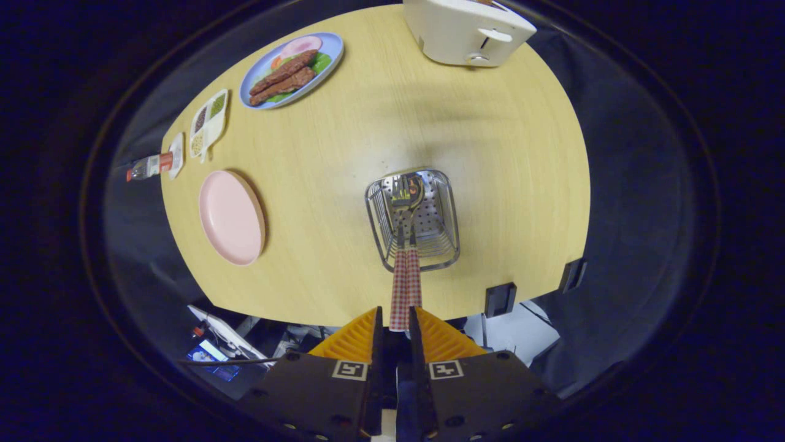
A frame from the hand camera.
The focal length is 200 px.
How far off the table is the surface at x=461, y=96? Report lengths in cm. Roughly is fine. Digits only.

0

